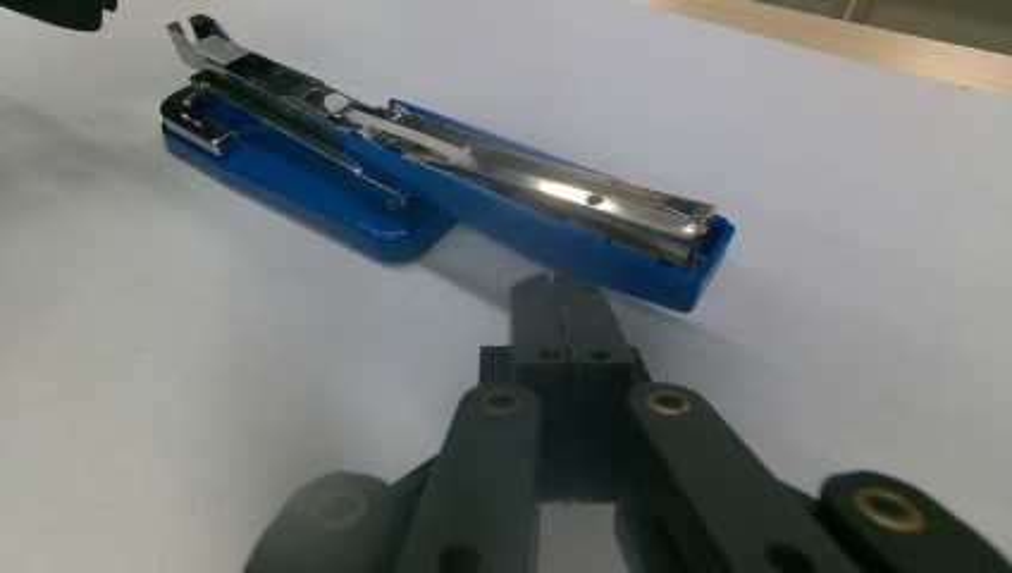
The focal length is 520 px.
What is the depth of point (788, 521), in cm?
4.7
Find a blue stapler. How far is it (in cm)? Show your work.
Location: (380, 173)
Opposite edges: (402, 261), (455, 120)
Span in the image = sqrt((455 - 402)^2 + (261 - 120)^2) = 151 px
Physical span: about 4.6 cm
Distance = focal length * physical span / span in the image = 520 * 4.6 / 151 = 15.8 cm
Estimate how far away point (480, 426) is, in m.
0.06
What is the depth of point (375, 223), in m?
0.16
